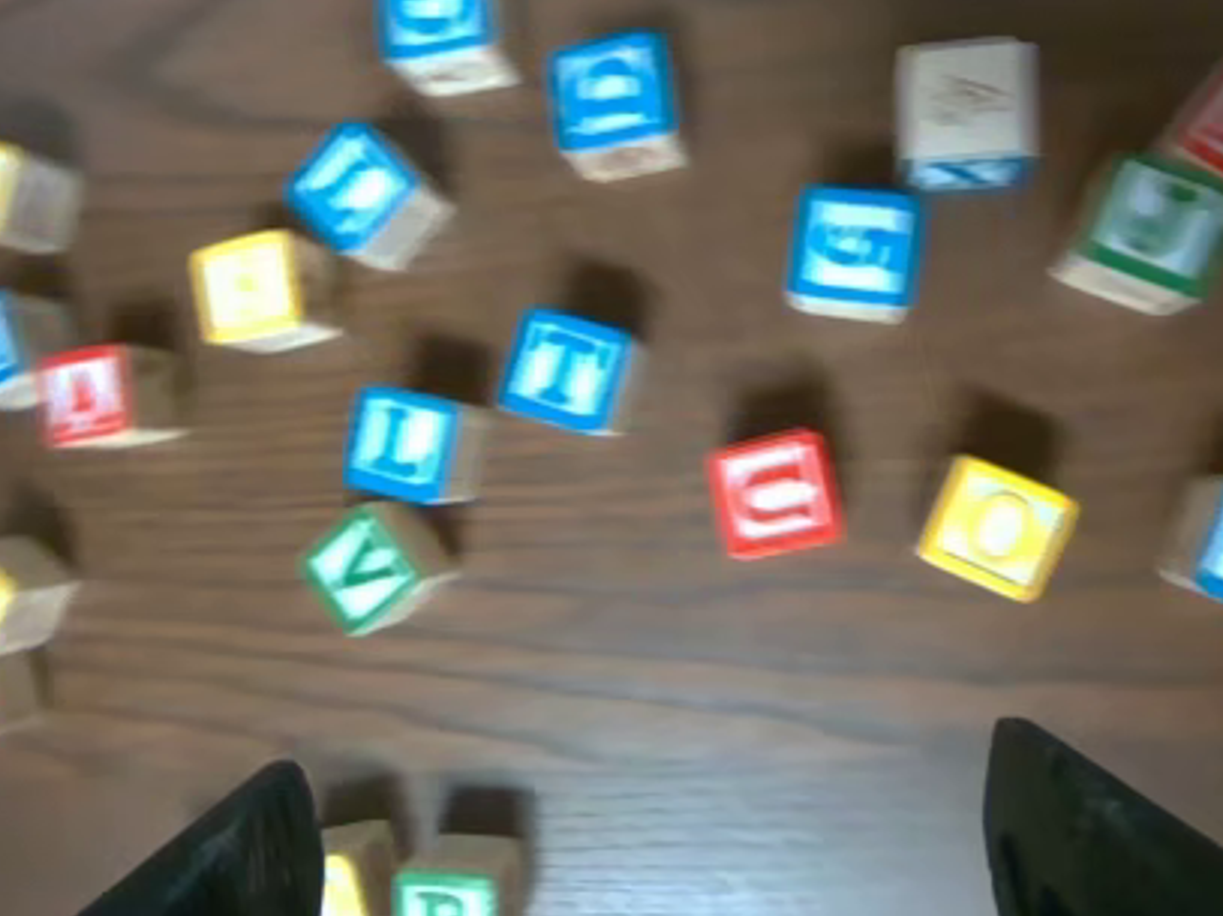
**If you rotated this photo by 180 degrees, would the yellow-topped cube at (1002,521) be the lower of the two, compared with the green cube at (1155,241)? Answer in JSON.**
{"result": "no"}

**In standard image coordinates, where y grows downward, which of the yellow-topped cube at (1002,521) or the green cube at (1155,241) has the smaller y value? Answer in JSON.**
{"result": "the green cube"}

